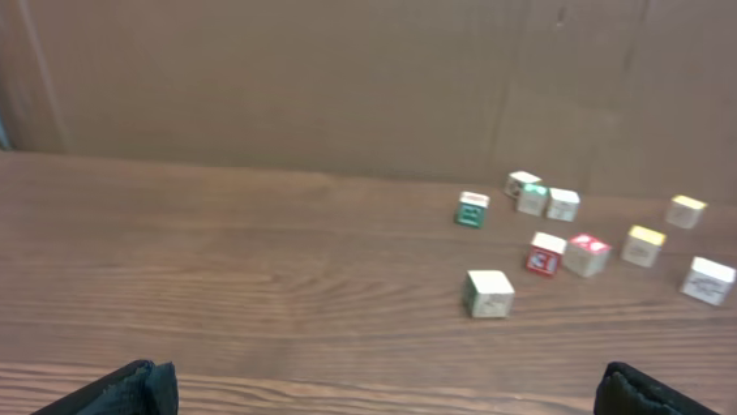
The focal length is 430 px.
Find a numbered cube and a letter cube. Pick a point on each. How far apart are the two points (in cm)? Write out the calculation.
Numbered cube: pixel (646, 240), depth: about 44.5 cm
Letter cube: pixel (547, 245), depth: about 41.9 cm
Offset in the image plane: about 11.7 cm
Depth offset = 44.5 - 41.9 = 2.6 cm
Straight-line distance = sqrt(offset in the image plane^2 + depth offset^2) = sqrt(11.7^2 + 2.6^2) = 12.0 cm
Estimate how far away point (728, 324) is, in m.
0.381
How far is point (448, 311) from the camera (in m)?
0.371
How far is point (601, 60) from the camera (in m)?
0.529
